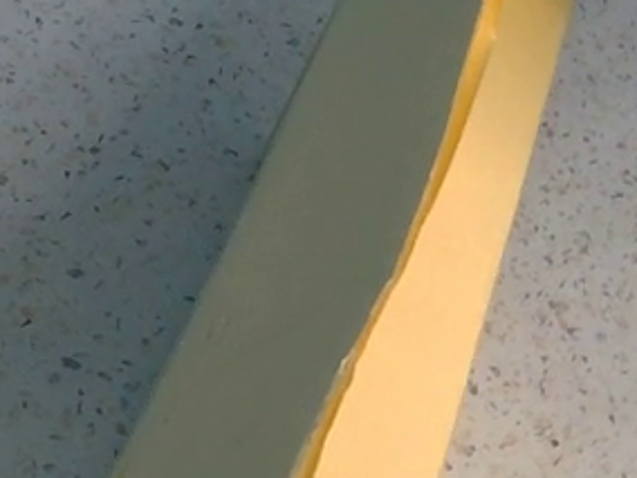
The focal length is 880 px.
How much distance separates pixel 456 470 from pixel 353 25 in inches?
5.35

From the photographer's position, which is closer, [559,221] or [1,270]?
[1,270]

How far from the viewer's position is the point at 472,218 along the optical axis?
151mm

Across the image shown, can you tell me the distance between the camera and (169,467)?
0.105 m

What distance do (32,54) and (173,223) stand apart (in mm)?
70

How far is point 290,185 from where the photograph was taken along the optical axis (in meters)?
0.134

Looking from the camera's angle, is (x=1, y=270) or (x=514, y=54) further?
(x=1, y=270)

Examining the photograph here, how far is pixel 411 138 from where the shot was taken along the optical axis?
122mm

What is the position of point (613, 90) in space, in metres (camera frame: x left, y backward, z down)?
(-0.105, -0.338, -0.053)

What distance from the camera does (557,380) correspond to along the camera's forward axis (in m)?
0.269

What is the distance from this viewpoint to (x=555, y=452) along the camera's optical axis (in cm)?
25.7

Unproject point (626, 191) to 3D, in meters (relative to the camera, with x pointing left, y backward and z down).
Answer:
(-0.103, -0.316, -0.015)

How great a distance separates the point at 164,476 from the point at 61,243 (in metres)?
0.145

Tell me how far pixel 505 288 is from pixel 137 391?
12.0 centimetres

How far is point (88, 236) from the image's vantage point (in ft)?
0.786

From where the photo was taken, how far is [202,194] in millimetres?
259

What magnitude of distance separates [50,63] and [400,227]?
18.6cm

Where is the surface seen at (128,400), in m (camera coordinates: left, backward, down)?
(0.049, -0.221, 0.042)

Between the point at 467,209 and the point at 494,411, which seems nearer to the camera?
the point at 467,209

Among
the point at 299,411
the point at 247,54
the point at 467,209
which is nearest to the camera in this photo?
the point at 299,411

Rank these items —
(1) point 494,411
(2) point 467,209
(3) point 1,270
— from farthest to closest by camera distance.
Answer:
(1) point 494,411, (3) point 1,270, (2) point 467,209

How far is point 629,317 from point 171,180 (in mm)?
149

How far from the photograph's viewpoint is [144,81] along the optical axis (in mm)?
271
